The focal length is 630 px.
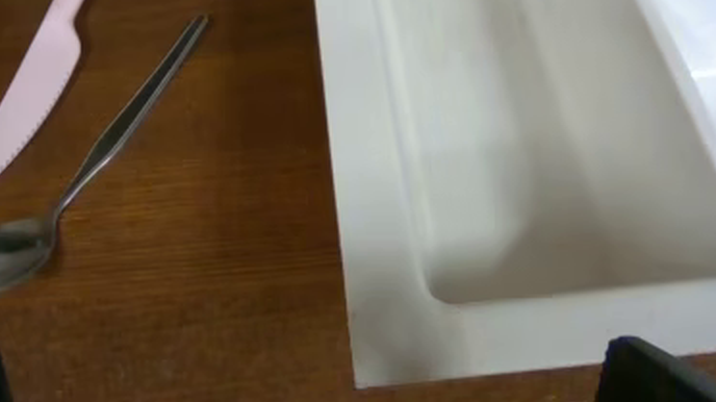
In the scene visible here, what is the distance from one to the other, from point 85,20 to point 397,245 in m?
0.184

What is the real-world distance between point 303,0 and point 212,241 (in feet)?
0.358

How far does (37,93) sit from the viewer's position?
0.771 feet

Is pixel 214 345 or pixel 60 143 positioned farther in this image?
pixel 60 143

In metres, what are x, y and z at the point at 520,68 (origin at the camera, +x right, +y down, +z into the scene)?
(0.059, -0.048, 0.229)

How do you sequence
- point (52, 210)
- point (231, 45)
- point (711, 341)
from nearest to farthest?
point (711, 341), point (52, 210), point (231, 45)

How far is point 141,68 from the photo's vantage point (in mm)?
240

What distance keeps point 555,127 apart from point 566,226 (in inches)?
1.43

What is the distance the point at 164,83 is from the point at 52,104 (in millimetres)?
44

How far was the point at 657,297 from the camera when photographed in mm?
143

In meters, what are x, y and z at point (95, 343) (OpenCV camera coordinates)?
(-0.082, 0.044, 0.192)

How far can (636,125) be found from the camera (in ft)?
0.627

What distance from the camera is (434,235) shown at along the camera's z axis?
20.2 centimetres

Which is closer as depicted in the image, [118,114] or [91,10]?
[118,114]

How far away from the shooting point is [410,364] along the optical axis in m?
0.138

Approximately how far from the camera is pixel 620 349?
9.6 cm

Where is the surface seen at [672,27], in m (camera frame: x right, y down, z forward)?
(0.101, -0.056, 0.206)

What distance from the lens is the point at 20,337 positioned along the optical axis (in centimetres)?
19.3

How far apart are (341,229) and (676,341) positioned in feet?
0.248

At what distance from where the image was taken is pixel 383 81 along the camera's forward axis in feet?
0.564

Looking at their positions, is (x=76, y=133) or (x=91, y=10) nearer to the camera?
(x=76, y=133)

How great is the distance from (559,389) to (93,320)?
140mm

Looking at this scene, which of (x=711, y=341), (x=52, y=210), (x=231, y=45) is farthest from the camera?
(x=231, y=45)
